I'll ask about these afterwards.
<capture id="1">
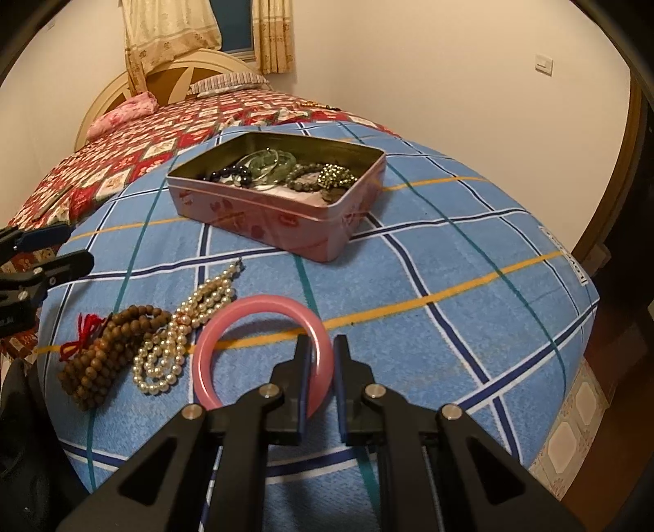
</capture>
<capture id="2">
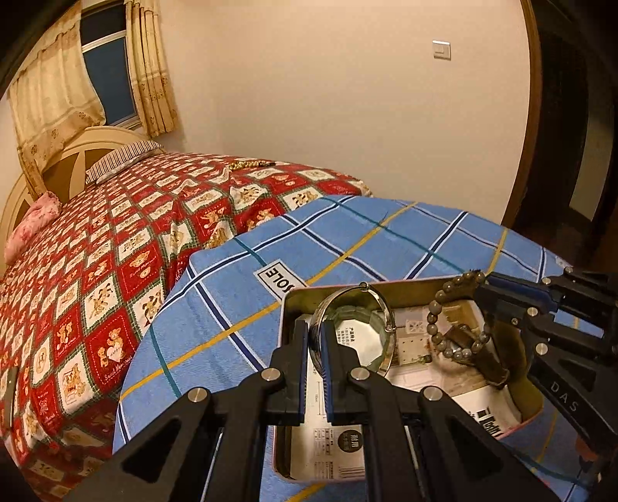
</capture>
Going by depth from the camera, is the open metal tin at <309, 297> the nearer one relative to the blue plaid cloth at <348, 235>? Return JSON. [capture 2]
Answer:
{"result": true}
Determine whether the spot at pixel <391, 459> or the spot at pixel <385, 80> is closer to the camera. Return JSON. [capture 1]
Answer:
{"result": "spot at pixel <391, 459>"}
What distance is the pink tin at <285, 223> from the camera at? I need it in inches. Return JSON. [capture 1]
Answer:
{"result_in": 7.1}
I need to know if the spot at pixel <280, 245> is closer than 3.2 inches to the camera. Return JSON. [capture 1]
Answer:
{"result": false}
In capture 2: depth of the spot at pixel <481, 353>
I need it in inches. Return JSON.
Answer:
{"result_in": 6.4}
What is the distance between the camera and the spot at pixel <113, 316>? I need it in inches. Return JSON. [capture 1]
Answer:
{"result_in": 4.8}
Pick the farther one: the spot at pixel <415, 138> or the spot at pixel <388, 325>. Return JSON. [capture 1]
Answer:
{"result": "spot at pixel <415, 138>"}
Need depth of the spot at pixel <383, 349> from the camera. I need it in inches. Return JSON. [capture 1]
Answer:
{"result_in": 5.5}
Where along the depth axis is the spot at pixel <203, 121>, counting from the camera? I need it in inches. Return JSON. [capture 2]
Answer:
{"result_in": 71.9}
